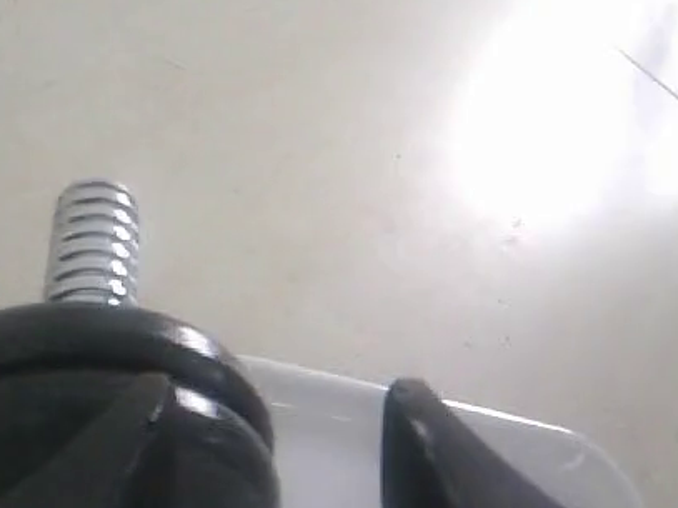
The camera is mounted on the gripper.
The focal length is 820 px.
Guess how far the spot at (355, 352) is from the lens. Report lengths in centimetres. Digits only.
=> 31
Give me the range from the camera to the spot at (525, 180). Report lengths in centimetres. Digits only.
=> 45
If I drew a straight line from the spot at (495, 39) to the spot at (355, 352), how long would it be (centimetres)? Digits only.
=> 31
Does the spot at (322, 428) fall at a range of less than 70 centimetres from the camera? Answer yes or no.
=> yes
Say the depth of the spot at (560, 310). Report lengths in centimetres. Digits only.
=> 39
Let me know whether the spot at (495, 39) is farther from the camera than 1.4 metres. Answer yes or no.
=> no
